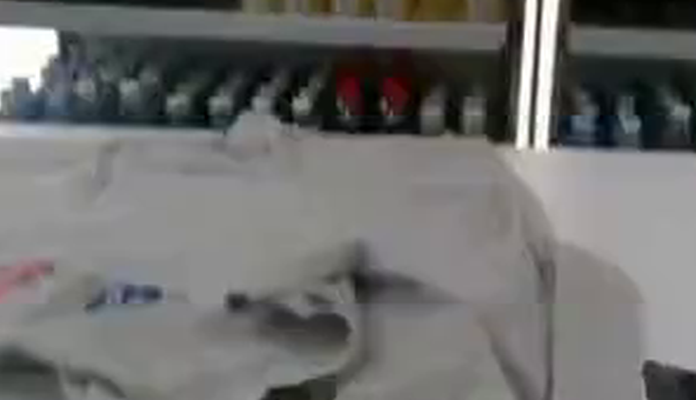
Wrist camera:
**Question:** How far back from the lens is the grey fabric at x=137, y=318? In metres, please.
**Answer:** 0.348 metres

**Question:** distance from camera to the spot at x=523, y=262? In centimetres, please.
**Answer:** 38.4 centimetres

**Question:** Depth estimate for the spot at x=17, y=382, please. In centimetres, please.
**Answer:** 31.4 centimetres

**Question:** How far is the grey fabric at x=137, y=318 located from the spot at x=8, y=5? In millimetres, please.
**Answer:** 1150 millimetres

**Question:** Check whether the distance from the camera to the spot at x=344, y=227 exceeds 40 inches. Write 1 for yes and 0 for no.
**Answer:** 0

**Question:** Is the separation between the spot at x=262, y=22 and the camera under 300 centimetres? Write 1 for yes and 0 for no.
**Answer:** 1

